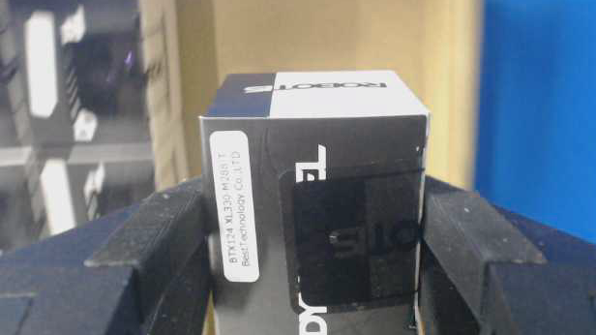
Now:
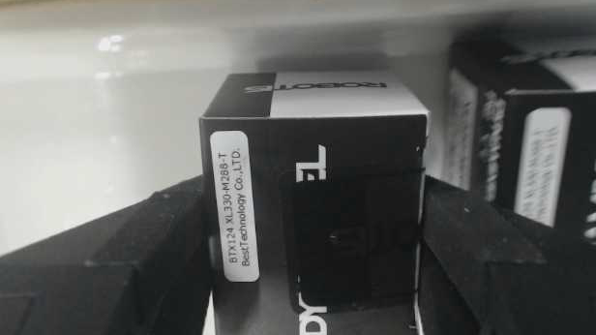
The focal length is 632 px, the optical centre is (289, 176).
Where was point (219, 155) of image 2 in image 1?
moved
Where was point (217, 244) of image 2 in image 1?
moved
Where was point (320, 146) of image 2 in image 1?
moved
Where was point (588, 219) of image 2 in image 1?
out of view
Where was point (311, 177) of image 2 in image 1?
moved
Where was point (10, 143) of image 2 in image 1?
out of view
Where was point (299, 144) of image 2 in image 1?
moved
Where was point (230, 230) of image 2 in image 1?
moved
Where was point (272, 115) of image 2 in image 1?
moved
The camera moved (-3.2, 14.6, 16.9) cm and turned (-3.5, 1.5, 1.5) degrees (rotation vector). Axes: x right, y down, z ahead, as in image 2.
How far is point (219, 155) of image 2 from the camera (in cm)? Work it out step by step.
Same point in image 1: it moved, so can't triangulate
Depth ≈ 13.2 cm
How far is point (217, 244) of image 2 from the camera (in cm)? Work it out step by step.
Same point in image 1: it moved, so can't triangulate
Depth ≈ 14.0 cm
